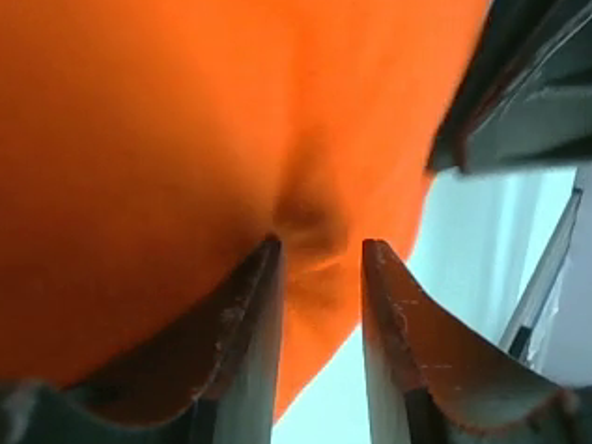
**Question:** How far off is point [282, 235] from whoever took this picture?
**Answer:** Point [282, 235] sits about 15.6 centimetres away.

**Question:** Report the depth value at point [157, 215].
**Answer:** 11.8 centimetres.

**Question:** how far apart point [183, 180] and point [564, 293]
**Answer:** 81.7 centimetres or so.

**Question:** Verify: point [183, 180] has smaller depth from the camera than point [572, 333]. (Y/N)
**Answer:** Y

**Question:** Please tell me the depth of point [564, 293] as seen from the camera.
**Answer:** Maybe 85.9 centimetres.

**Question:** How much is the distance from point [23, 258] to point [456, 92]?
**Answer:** That's roughly 14.4 centimetres.

